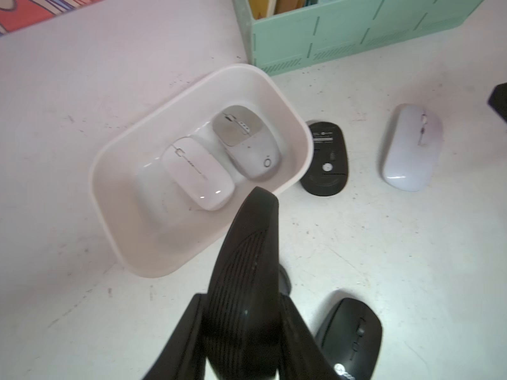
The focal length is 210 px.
Prompt: How wide is the white mouse near <194, 168> where the fingers would close on it?
A. 8 cm
B. 20 cm
C. 13 cm
D. 6 cm
Response: D

Prompt: Camera-wise, the storage box near <312, 34> or the black mouse near <348, 337>, which is closer?
A. the storage box
B. the black mouse
Response: B

Prompt: Estimate how far from the lens the white mouse near <194, 168> is.
A. 27 cm
B. 63 cm
C. 41 cm
Response: A

